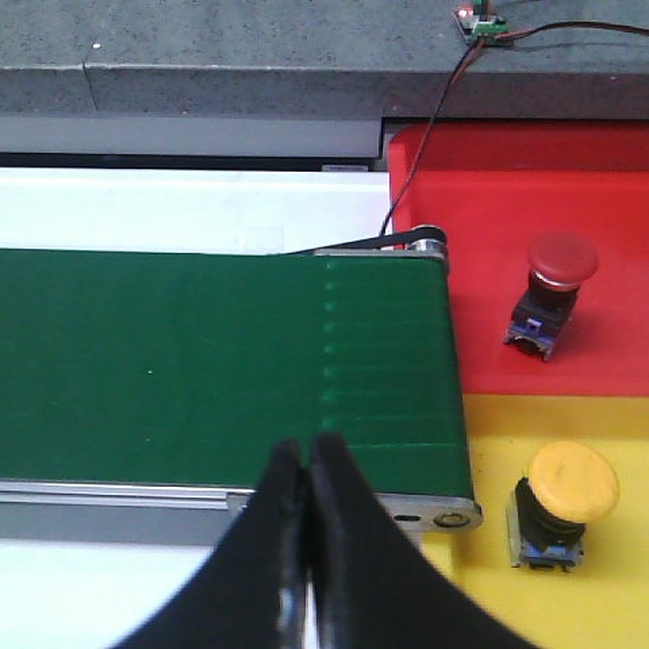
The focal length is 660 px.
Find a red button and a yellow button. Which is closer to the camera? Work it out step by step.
Red button: pixel (563, 257), depth ≈ 37.4 cm
Yellow button: pixel (571, 479), depth ≈ 29.3 cm
Depths: 29.3 < 37.4
Closer to the camera: yellow button
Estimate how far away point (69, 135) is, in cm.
55.0
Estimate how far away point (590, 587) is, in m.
0.335
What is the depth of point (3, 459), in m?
0.313
